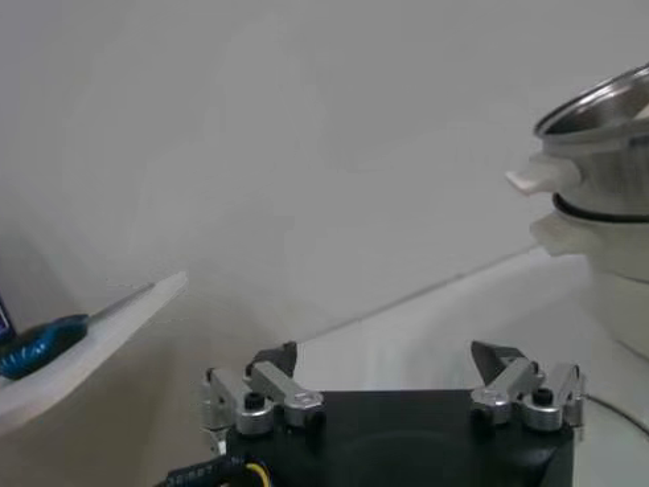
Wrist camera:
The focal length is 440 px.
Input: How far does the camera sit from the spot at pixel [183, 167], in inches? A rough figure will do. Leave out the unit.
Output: 28
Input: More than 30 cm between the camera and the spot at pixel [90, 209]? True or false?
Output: true
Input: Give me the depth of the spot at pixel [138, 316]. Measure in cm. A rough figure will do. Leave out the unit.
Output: 51
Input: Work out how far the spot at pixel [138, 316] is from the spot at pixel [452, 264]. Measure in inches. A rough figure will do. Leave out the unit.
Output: 18
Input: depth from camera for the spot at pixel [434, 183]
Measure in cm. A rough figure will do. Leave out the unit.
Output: 67
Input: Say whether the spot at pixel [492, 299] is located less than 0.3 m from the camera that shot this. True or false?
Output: false
